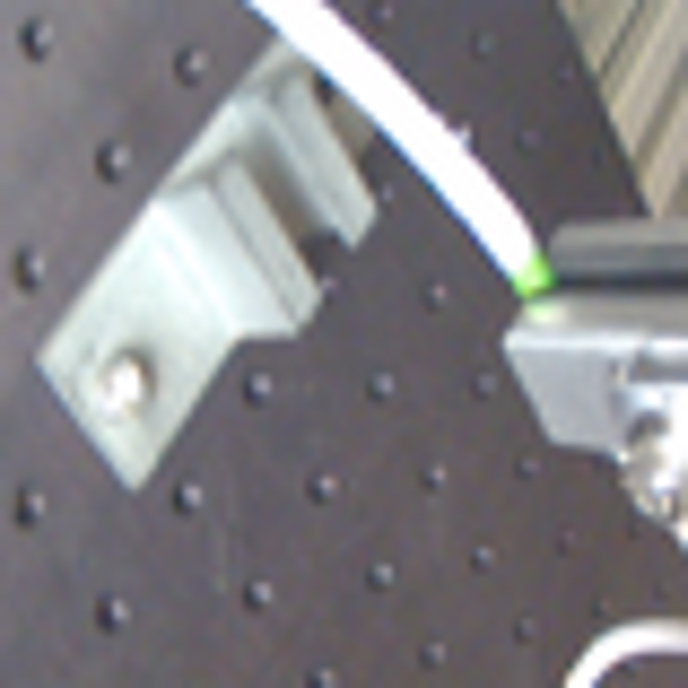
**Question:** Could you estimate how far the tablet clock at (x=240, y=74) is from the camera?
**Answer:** I'd need a view that shows the tablet clock, and this one doesn't.

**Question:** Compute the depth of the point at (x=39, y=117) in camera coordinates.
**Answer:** about 6.9 inches

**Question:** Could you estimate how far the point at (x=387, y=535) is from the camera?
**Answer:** about 8.8 inches

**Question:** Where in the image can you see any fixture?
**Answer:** (x=213, y=248)

